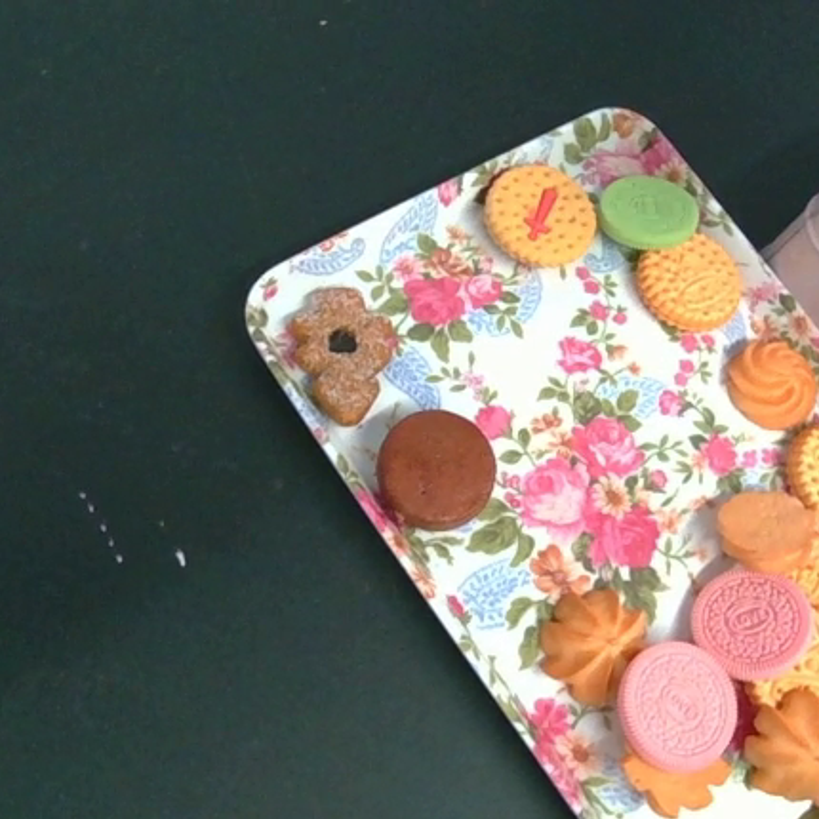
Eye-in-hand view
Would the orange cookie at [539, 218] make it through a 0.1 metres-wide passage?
Yep.
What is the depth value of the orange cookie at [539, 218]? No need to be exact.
35 centimetres.
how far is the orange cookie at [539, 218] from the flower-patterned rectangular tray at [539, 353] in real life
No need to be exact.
6 centimetres.
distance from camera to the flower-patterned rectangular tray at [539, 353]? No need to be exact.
34 centimetres.
